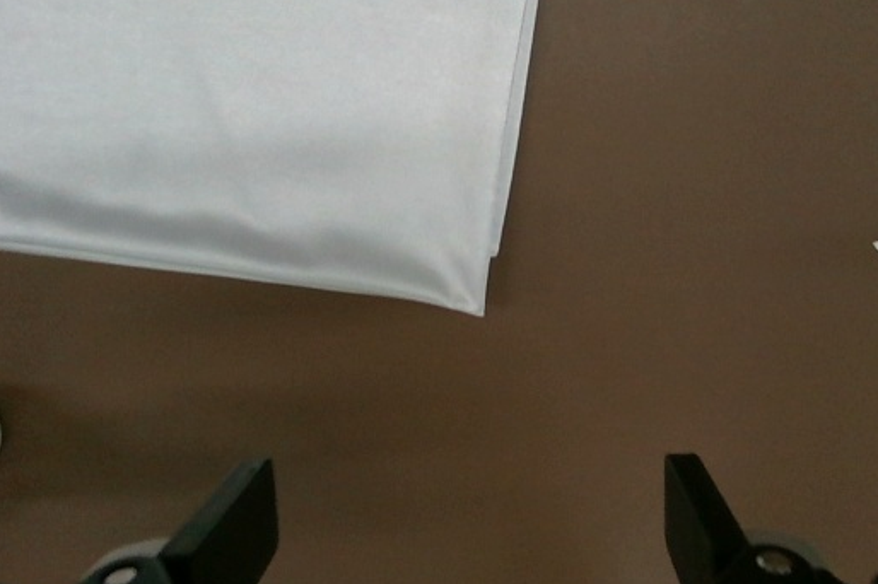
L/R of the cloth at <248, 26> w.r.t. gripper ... left
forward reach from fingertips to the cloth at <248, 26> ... 297 mm
